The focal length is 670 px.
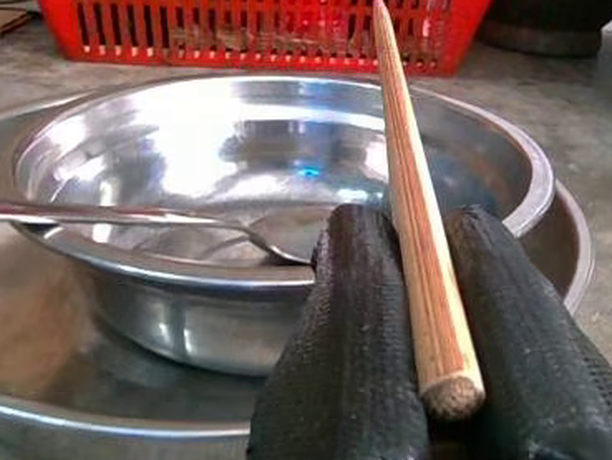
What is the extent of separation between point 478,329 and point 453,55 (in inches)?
14.37

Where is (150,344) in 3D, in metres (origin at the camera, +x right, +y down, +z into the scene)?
(-0.035, 0.026, 0.159)

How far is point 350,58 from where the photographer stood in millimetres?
408

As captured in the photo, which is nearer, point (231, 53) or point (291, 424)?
point (291, 424)

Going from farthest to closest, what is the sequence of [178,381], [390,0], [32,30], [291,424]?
[32,30], [390,0], [178,381], [291,424]

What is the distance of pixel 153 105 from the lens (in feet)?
0.717

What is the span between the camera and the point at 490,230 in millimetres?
88

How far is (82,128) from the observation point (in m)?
0.200

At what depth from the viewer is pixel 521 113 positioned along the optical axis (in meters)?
0.360

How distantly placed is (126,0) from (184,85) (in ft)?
0.605

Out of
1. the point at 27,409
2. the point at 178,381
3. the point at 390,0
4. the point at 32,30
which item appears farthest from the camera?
the point at 32,30

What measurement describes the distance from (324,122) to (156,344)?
10.4 cm

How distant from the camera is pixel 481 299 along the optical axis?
73 mm

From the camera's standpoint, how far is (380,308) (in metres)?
0.071

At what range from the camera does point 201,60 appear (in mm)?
402

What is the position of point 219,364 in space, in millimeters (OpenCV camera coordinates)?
(-19, 29, 153)

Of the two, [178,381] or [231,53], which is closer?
[178,381]

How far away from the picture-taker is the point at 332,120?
0.230 metres

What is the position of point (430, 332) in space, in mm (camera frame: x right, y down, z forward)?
(13, 10, 68)

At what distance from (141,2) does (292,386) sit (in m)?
0.357

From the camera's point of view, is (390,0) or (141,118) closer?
(141,118)

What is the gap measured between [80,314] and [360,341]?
0.126m

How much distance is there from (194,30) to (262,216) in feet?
0.715
